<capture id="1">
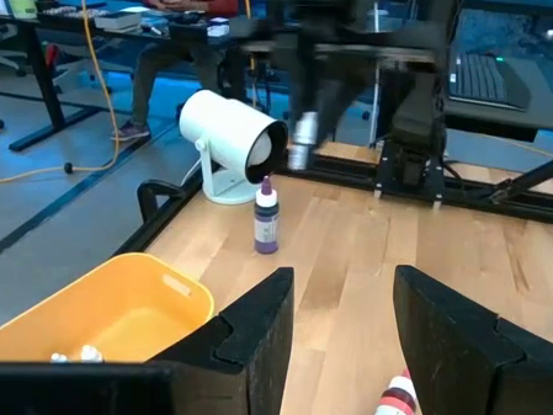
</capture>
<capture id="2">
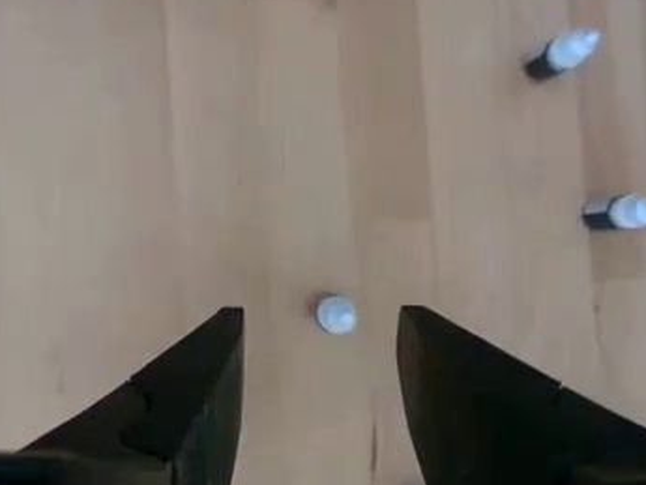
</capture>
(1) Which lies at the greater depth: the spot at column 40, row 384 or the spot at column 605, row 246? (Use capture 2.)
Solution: The spot at column 605, row 246.
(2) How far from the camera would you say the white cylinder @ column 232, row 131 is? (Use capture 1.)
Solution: 63 cm.
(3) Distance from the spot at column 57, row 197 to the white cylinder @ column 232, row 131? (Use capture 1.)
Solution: 205 cm.
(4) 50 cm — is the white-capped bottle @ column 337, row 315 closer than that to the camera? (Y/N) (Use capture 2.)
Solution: Y.
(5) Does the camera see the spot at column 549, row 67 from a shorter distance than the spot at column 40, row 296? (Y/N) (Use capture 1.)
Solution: N.
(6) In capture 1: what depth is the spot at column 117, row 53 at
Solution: 371 cm.
